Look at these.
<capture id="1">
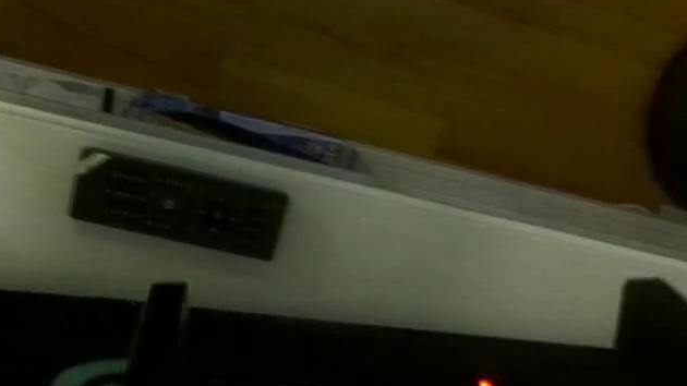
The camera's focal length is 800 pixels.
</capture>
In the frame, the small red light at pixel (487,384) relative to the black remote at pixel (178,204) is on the right.
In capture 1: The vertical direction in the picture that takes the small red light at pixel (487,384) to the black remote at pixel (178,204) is up.
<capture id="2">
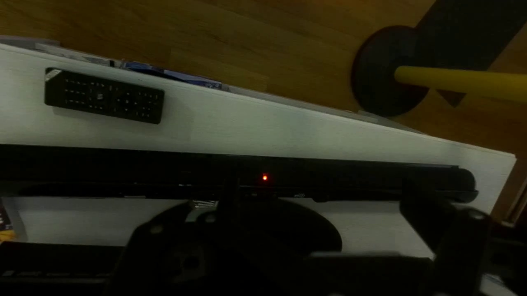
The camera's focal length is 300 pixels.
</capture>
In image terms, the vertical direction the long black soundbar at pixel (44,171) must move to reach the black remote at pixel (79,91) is up.
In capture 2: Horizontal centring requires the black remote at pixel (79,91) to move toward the right.
